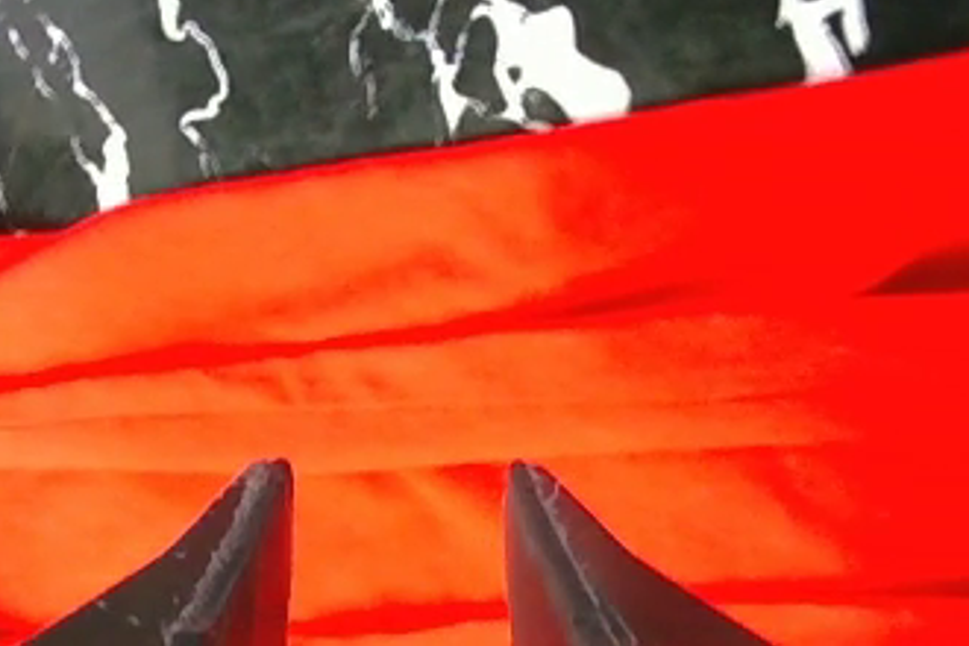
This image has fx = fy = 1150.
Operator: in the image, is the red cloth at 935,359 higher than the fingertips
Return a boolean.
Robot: True
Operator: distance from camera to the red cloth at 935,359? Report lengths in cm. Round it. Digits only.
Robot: 20
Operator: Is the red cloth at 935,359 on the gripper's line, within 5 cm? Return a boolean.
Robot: False
